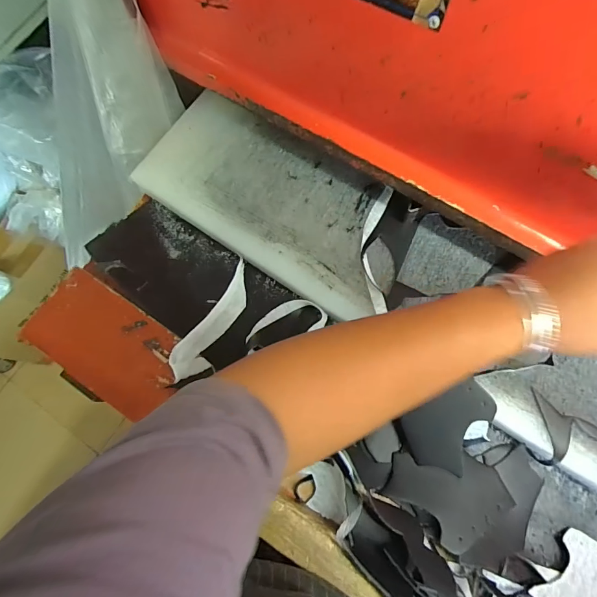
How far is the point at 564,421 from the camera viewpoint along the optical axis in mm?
390

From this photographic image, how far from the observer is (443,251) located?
0.45 metres

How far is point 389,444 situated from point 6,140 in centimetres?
103.1

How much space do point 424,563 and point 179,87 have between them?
65.0cm

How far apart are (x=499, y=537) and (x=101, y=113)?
0.67 metres

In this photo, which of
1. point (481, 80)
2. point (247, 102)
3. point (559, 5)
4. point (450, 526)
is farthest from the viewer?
point (247, 102)

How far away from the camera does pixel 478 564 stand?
1.179 feet

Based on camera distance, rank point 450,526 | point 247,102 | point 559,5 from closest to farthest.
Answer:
1. point 559,5
2. point 450,526
3. point 247,102

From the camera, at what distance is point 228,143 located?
0.49m

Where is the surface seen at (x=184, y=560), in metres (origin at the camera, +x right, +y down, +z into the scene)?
(-0.047, 0.107, 0.144)

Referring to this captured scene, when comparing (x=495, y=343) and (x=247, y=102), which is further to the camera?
(x=247, y=102)

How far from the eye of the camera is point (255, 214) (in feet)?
1.55

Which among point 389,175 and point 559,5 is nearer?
point 559,5

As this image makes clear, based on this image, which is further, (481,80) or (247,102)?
(247,102)

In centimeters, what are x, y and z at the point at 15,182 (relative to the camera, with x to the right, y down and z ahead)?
(-78.8, -32.2, 101.0)

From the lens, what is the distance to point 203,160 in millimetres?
484

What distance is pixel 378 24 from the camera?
0.30m

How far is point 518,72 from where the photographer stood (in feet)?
0.89

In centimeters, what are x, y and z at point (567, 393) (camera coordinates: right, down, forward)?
(29.9, 10.5, 40.0)

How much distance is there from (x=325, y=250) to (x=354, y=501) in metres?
0.29

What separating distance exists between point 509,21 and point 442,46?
0.158 feet

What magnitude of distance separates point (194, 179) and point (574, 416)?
0.53 metres

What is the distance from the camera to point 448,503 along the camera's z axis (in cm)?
38.3
